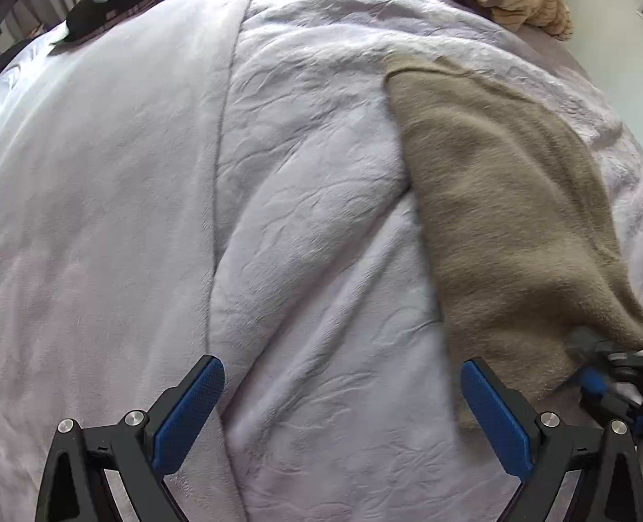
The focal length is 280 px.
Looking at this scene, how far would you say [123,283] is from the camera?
0.161m

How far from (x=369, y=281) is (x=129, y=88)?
30.9 centimetres

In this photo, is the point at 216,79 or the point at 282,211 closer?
the point at 282,211

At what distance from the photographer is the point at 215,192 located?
0.182m

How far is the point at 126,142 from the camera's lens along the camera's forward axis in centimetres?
19.1

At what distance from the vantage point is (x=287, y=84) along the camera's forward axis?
205 mm

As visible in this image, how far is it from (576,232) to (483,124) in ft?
0.419

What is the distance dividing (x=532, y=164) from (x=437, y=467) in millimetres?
263

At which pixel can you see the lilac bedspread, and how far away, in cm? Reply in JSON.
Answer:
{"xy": [153, 191], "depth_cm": 17.8}

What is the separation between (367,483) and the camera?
0.140 m

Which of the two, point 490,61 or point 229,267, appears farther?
point 490,61

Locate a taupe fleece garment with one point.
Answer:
[499, 215]

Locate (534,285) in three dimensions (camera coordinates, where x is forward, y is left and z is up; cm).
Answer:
(13.9, -13.0, -1.3)

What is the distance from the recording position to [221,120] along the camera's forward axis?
0.198 metres

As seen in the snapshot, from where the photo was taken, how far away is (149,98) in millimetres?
207

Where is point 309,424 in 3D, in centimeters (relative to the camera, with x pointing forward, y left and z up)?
(15.0, 0.9, -9.7)

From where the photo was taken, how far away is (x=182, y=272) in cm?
16.3

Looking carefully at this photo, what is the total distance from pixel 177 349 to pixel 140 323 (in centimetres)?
3.4
